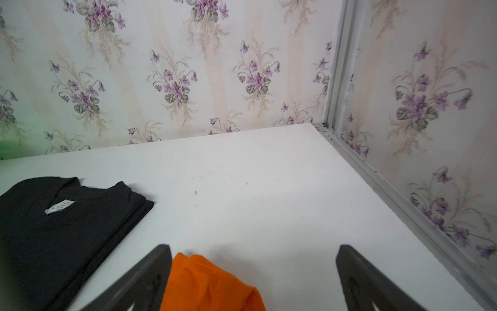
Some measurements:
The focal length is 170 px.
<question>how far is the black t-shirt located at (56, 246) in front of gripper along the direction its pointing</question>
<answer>3.5 in</answer>
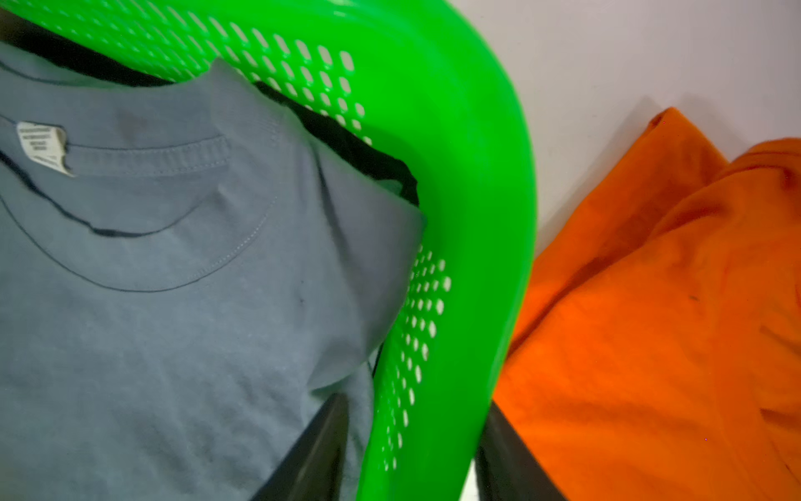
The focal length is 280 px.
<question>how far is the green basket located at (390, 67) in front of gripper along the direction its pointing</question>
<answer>1.4 in</answer>
